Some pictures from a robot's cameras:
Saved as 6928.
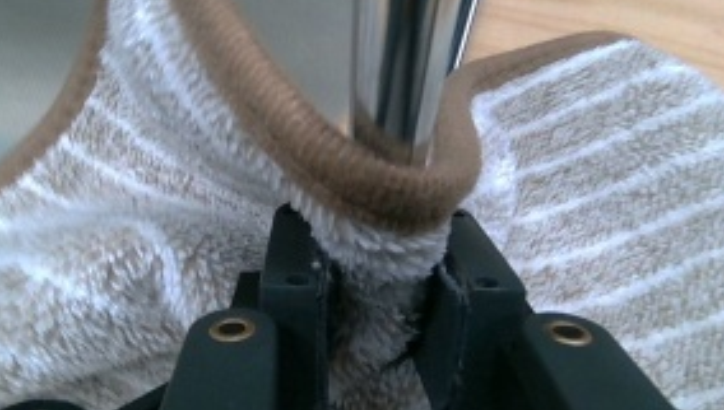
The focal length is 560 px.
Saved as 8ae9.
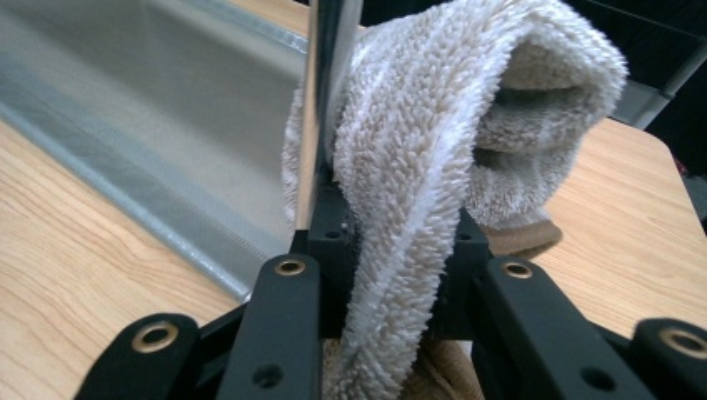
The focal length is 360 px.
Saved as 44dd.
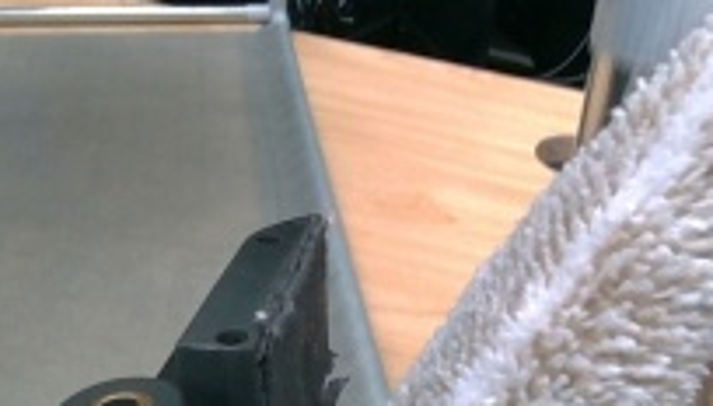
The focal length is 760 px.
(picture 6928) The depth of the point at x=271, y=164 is 0.101 m.
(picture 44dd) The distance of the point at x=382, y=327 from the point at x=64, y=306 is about 0.119 m.
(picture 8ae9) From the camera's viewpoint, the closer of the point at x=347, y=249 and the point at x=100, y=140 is the point at x=347, y=249.
